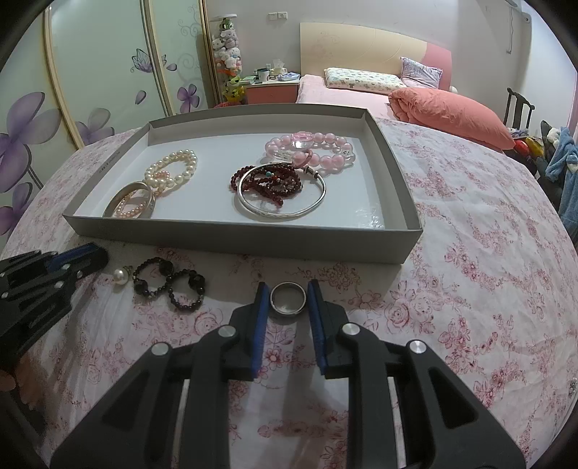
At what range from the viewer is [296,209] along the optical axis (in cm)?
17.2

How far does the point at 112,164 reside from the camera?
217mm

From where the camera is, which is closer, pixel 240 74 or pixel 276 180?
pixel 276 180

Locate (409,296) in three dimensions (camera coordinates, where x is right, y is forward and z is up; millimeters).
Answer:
(77, 123, -38)

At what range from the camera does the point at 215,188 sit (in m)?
0.20

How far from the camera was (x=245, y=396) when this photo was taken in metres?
0.09

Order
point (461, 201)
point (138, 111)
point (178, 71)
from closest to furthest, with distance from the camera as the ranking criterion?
point (461, 201) → point (138, 111) → point (178, 71)

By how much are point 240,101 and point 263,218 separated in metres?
2.06

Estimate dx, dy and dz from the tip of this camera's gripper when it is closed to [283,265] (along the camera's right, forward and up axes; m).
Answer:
(-0.004, 0.013, 0.018)

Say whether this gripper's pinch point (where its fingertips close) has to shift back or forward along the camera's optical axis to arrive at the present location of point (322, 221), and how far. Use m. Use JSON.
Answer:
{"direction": "forward", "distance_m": 0.034}

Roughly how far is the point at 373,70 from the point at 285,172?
6.865 feet

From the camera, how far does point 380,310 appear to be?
119mm

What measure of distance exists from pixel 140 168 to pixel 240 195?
0.588ft

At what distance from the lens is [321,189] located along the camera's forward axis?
0.612 feet

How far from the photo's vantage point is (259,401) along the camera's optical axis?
0.09m

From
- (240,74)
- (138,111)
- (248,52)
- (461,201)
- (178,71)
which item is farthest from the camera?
(240,74)

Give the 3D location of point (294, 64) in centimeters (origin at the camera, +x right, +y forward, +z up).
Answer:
(6.0, 161.1, 158.6)

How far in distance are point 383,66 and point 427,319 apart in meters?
2.21

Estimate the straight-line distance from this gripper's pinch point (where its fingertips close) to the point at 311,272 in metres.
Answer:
0.02

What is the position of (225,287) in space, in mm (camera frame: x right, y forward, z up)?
(-39, 134, -33)

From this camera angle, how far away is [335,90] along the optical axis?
1.33m

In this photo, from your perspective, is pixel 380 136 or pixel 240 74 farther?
pixel 240 74

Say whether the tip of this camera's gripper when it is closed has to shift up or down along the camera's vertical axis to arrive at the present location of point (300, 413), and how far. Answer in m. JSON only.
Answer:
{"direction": "down", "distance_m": 0.053}

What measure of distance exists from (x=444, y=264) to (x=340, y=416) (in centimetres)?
12.5

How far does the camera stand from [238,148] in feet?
0.79

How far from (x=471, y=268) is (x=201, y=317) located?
198 mm
